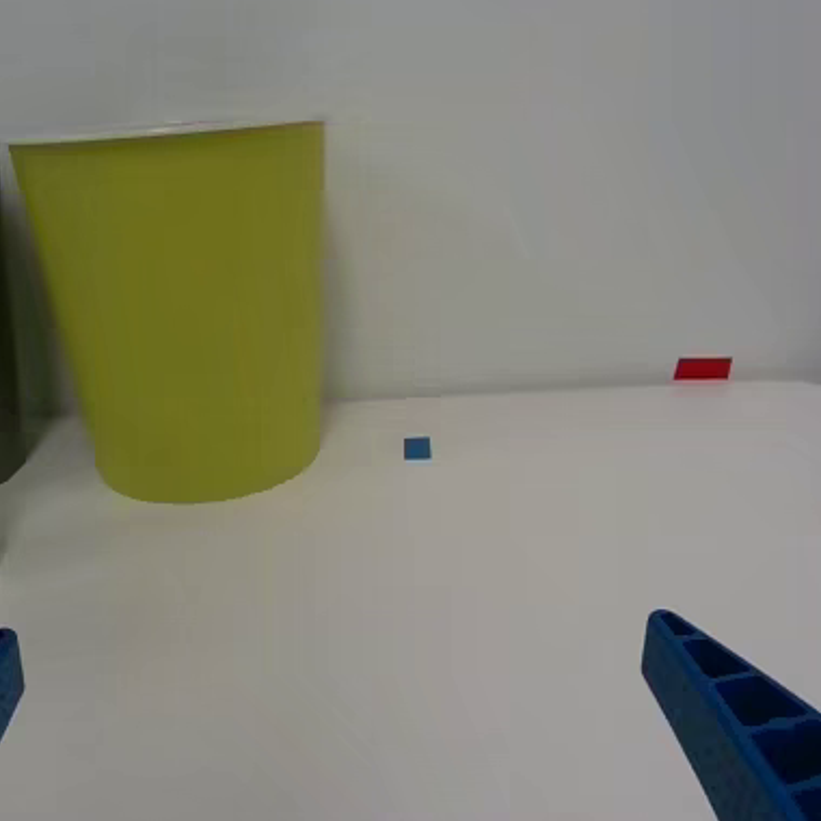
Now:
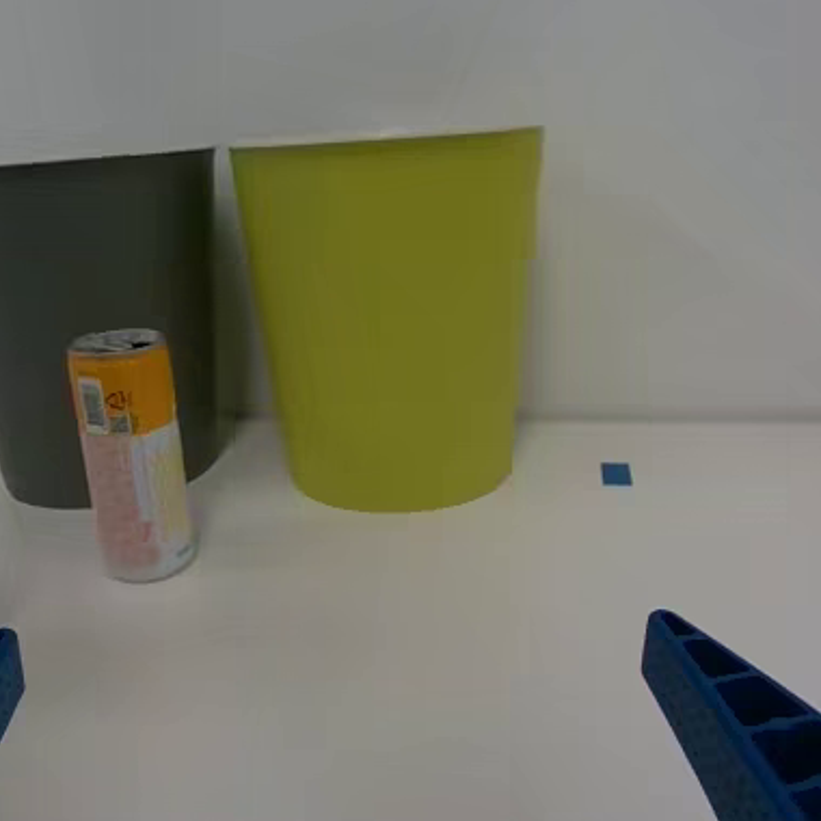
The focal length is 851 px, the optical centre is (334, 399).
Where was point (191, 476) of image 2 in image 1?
out of view
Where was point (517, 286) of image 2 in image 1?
[310, 274]
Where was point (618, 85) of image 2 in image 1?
[401, 75]
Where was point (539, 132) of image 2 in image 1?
[321, 127]
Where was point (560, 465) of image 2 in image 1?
[365, 443]
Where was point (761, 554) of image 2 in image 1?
[541, 515]
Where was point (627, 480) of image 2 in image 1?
[427, 454]
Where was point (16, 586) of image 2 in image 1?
out of view
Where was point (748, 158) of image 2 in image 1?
[523, 145]
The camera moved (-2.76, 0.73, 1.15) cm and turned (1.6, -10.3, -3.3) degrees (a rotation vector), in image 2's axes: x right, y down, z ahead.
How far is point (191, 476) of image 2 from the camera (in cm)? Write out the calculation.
In image 1: out of view, so can't triangulate
Estimated depth: about 60.8 cm
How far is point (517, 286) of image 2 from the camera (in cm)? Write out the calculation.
In image 1: (310, 274)
Lens distortion: small
Without the rotation = (310, 274) rotated by (-1.6, 10.3, 3.3) degrees = (470, 300)
Disparity in x = 470 - 517 = -47 px
Pixels from centre = 470 - 334 = 136 px
Depth = (focal length * move right - pixels from centre * move ahead) / disparity = (851 * (-2.76) - 136 * 1.15) / (-47) = (-2348.76 - 156.4) / (-47) = -2505.16 / (-47) = 53.3 cm
